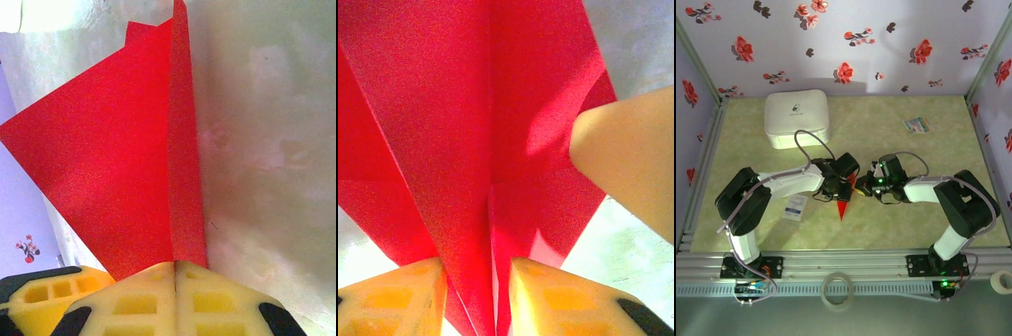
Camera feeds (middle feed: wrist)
Prompt: How far ahead of the fingertips, in the direction they point, is the paper plane at pixel (460, 139)? No need to be exact.
Response: 1 centimeter

Prompt: alignment move for the paper plane at pixel (460, 139)?
A) 1 centimeter left, 4 centimeters down
B) 1 centimeter left, 4 centimeters up
Response: B)

